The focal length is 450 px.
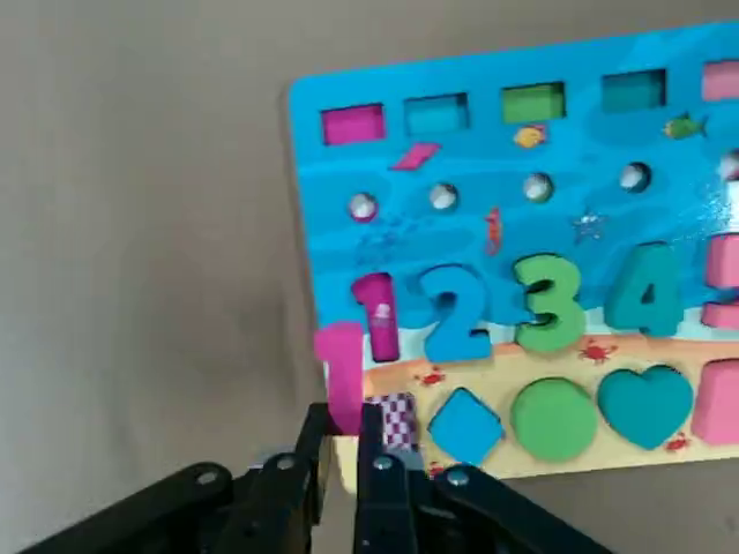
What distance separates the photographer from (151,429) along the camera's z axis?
19.8cm

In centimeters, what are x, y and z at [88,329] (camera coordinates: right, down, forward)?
(-12.2, 2.0, 19.1)

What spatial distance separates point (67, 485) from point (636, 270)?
0.859 feet

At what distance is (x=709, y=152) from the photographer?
0.167m

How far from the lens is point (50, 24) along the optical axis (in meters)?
0.173

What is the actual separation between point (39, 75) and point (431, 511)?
212mm

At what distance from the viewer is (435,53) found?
170 millimetres

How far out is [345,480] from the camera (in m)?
0.193

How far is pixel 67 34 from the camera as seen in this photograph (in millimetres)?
173

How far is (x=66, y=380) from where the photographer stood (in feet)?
0.642

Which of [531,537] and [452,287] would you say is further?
[452,287]

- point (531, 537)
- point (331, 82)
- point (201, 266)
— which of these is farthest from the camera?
point (201, 266)

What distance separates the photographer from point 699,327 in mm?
178

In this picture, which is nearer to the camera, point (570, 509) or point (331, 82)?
point (331, 82)

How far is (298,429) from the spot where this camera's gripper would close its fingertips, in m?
0.048

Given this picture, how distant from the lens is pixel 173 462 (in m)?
0.200

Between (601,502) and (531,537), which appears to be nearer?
(531,537)

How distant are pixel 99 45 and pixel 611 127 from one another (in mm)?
199

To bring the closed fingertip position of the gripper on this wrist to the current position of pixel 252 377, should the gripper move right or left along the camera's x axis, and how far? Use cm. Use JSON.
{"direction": "left", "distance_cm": 4.3}

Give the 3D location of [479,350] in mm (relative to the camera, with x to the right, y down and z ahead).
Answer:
(42, 26, 174)

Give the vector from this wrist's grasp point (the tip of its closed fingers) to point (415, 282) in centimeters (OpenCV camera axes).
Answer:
(2.5, -5.1, 2.0)

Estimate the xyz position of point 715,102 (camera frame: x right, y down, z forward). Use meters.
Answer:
(0.127, -0.067, 0.164)

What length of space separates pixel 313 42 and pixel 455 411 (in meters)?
0.155

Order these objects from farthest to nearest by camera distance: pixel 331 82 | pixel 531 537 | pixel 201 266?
pixel 201 266 > pixel 331 82 > pixel 531 537

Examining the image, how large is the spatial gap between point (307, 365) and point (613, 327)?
0.124m

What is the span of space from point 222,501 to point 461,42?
0.171 m

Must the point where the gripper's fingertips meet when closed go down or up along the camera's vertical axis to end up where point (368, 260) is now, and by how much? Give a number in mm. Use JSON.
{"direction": "up", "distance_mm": 60}
